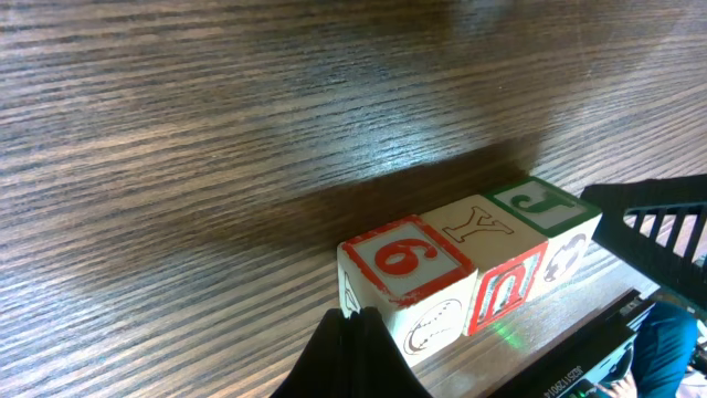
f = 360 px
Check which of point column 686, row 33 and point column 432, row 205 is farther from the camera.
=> point column 686, row 33
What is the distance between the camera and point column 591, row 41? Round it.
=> 12 centimeters
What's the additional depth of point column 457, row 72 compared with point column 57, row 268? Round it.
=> 3 centimeters
